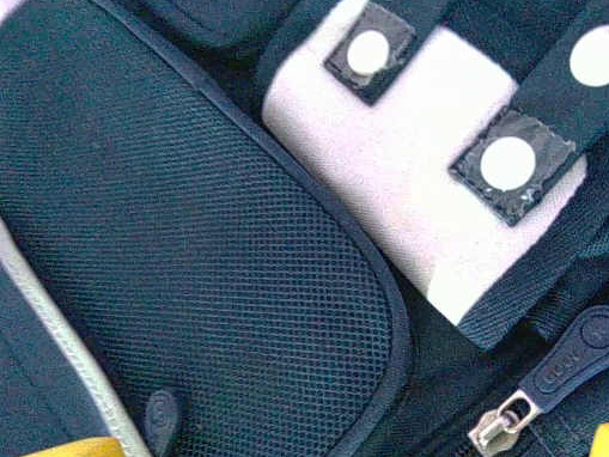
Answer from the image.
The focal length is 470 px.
the depth move for the navy fabric located at (26, 404) to reach the zipper located at (596, 341), relative to the camera, is closer
To bring the zipper located at (596, 341) to the horizontal middle of the image, push it to the left.
With respect to the zipper located at (596, 341), the navy fabric located at (26, 404) is positioned to the left in the frame.
best vertical move in the frame to get closer to the zipper located at (596, 341): up
